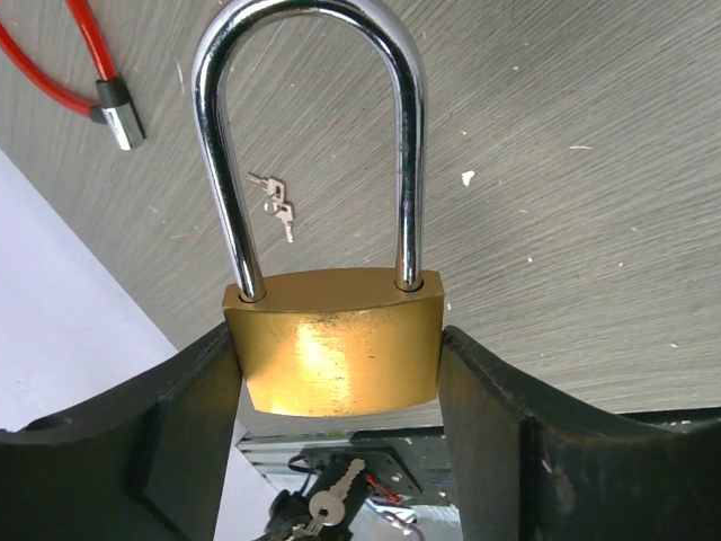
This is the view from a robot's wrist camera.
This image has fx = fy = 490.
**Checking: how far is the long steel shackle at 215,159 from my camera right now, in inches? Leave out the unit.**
4

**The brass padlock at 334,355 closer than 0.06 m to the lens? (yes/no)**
no

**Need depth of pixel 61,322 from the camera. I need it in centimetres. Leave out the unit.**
73

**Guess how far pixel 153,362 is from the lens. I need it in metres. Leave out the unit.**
0.79

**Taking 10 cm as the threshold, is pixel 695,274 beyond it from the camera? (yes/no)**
yes

